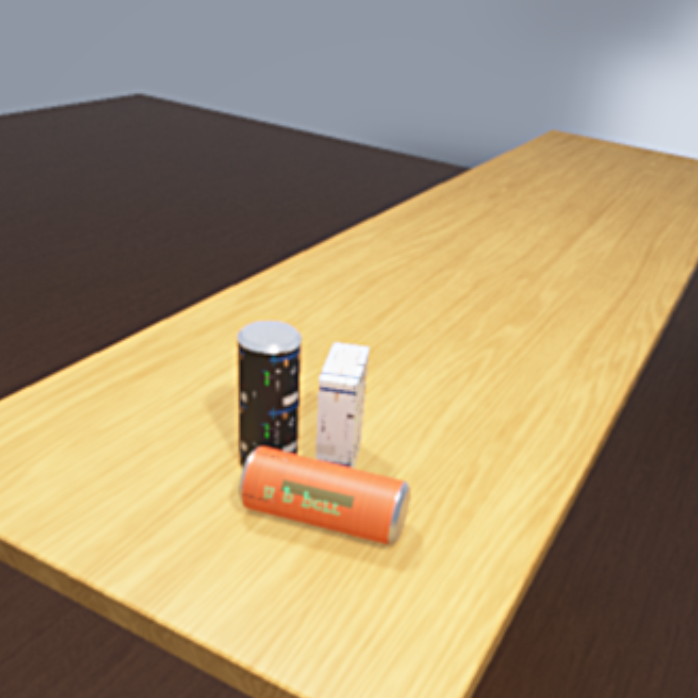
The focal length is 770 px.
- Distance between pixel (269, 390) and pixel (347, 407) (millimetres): 67
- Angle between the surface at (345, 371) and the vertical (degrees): 89
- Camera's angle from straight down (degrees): 62
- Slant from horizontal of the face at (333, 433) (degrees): 90
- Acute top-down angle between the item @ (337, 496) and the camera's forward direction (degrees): 73
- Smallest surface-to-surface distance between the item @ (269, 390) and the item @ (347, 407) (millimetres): 20
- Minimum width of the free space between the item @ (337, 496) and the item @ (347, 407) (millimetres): 19
